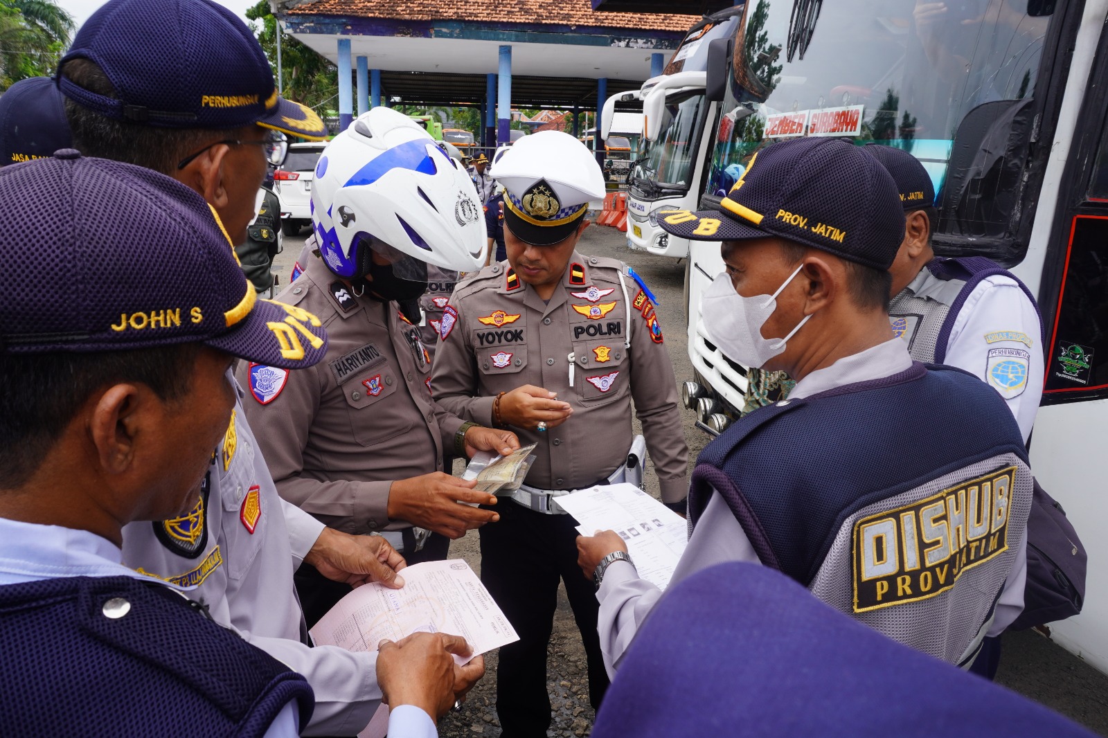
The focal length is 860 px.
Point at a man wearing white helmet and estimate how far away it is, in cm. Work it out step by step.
Pixel: (555, 397)
Opposite edges: (542, 734), (559, 136)
Span in pixels = sqrt((559 - 542)^2 + (734 - 136)^2) = 598 px
True span ≈ 117.1 cm
Distance from the camera = focal length * true span / span in pixels = 860 * 117.1 / 598 = 168.4 cm
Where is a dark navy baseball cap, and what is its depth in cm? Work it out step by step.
Pixel: (796, 673)
Opposite edges: (627, 651), (1088, 730)
Span in pixels = sqrt((1088 - 627)^2 + (730 - 651)^2) = 468 px
True span ≈ 25.9 cm
Distance from the camera = focal length * true span / span in pixels = 860 * 25.9 / 468 = 47.6 cm
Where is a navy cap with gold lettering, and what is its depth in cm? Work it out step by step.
Pixel: (807, 203)
Opposite edges: (658, 214), (897, 203)
Span in pixels = sqrt((897 - 658)^2 + (214 - 203)^2) = 239 px
True span ≈ 27.8 cm
Distance from the camera = focal length * true span / span in pixels = 860 * 27.8 / 239 = 100.0 cm
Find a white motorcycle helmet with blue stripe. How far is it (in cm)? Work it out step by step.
Pixel: (393, 203)
Opposite edges: (325, 149), (478, 267)
Span in pixels = sqrt((478 - 325)^2 + (267 - 149)^2) = 193 px
True span ≈ 30.6 cm
Distance from the camera = focal length * true span / span in pixels = 860 * 30.6 / 193 = 136.4 cm
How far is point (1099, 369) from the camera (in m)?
1.634
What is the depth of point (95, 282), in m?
0.694
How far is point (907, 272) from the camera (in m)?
1.519
